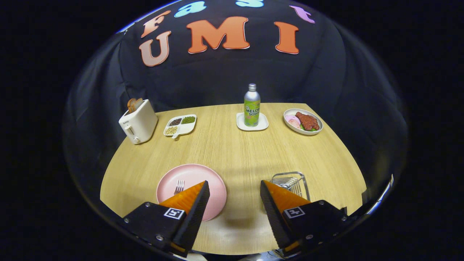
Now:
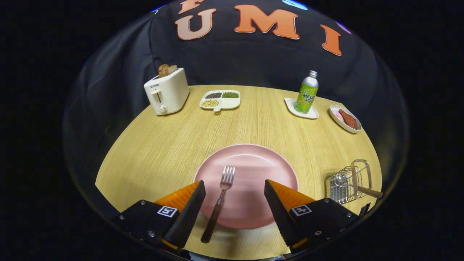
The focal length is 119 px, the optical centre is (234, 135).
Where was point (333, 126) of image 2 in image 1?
[286, 133]
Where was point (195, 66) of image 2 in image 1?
[162, 91]
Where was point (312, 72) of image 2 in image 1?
[251, 86]
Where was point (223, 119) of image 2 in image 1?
[180, 144]
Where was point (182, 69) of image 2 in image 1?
[147, 101]
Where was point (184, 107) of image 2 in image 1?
[153, 135]
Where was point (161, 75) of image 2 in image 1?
[130, 111]
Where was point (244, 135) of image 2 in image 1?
[193, 156]
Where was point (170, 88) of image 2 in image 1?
[138, 122]
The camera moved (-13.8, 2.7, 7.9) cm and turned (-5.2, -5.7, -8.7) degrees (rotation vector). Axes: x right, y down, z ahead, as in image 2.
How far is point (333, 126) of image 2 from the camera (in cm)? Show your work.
Match in image 1: (286, 133)
Lens distortion: too large to triangulate
Estimated depth ≈ 35.4 cm
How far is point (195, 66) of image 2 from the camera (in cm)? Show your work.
Match in image 1: (162, 91)
Lens distortion: too large to triangulate
Estimated depth ≈ 62.5 cm
